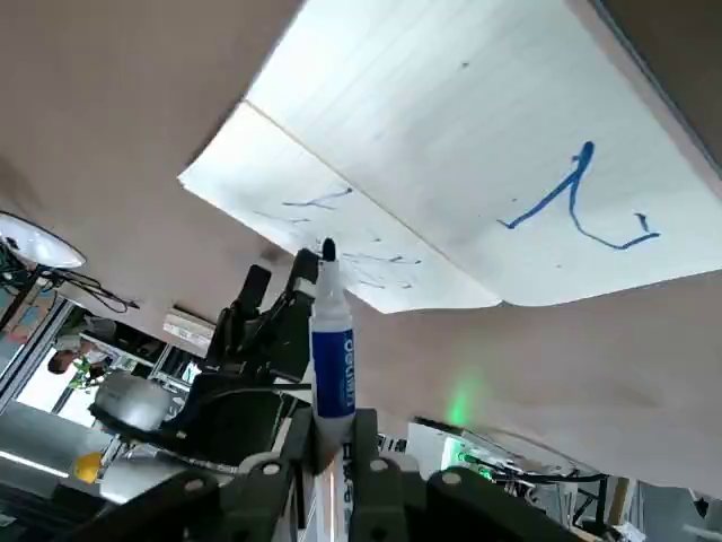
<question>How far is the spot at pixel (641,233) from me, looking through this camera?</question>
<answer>19.8 centimetres</answer>
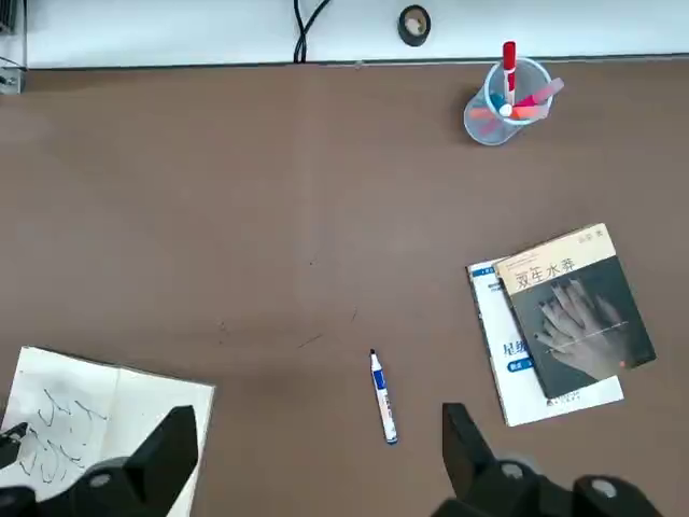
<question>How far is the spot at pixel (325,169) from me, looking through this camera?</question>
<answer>62.4 centimetres</answer>
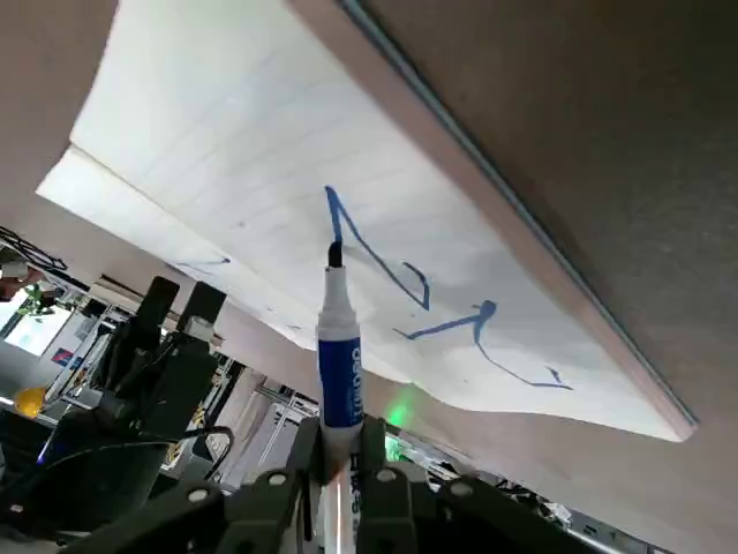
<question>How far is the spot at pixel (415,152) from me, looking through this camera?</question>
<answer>8.7 centimetres</answer>
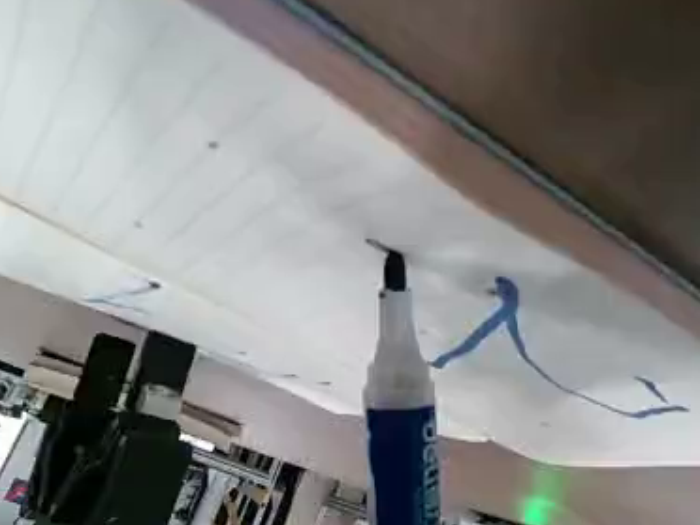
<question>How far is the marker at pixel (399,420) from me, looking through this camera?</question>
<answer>13.1 centimetres</answer>
